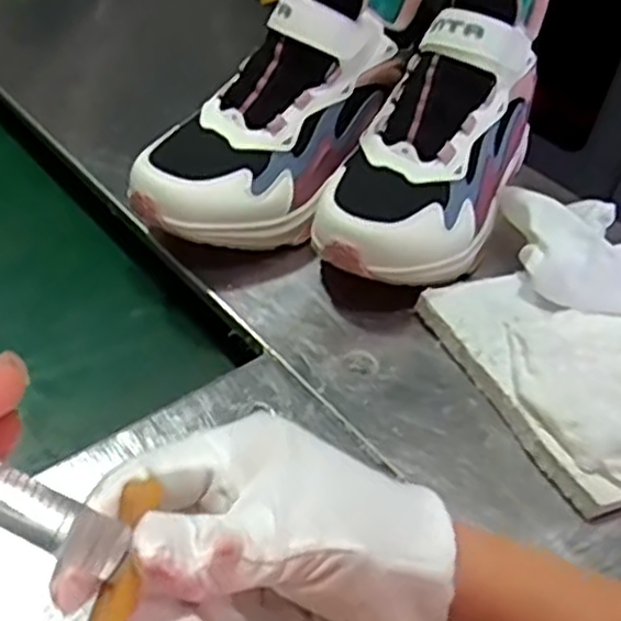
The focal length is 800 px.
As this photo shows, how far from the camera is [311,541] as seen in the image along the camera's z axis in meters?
0.234

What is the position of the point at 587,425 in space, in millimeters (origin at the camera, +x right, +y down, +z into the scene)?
(137, 57, 399)

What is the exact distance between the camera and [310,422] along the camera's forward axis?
421 mm

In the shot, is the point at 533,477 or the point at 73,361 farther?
the point at 73,361

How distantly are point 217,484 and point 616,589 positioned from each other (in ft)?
0.513

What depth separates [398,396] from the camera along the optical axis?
44.1 cm

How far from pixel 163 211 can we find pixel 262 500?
26.5 centimetres

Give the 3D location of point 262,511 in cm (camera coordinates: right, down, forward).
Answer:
(-1.5, 6.1, 24.0)

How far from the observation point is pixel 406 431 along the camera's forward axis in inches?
16.72

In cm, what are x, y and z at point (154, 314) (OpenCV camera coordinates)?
(-10.2, 0.3, 51.4)

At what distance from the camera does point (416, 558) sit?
24.9 centimetres

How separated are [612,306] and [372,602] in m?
0.296

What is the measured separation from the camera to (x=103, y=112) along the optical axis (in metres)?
1.371

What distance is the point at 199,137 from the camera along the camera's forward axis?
498 millimetres

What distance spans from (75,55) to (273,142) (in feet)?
3.104

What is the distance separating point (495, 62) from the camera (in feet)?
1.609

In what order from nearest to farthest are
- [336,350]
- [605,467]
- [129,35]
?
[605,467] < [336,350] < [129,35]

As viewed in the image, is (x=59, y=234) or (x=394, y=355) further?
(x=59, y=234)

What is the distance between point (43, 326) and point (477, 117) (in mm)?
303

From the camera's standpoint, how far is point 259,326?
465mm

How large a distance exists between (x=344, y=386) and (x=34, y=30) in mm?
1068

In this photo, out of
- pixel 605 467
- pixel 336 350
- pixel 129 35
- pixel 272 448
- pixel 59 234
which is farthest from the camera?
pixel 129 35
